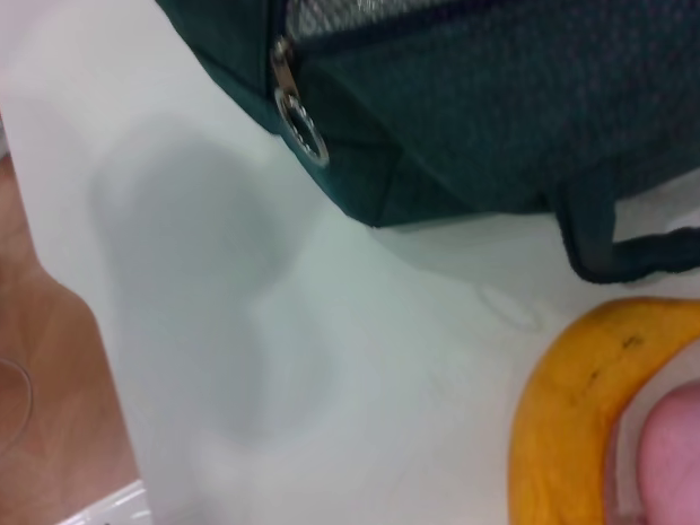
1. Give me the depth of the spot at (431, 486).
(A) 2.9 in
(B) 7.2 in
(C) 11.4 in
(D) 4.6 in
(C) 11.4 in
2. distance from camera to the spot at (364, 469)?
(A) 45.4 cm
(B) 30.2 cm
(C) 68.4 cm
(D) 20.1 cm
(B) 30.2 cm
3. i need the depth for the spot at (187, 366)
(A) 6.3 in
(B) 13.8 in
(B) 13.8 in
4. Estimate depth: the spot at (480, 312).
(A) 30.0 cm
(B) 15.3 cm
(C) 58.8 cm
(A) 30.0 cm
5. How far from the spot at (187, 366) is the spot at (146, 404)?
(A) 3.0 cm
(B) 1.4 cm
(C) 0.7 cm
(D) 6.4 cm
(A) 3.0 cm
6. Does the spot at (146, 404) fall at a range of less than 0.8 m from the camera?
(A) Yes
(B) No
(A) Yes
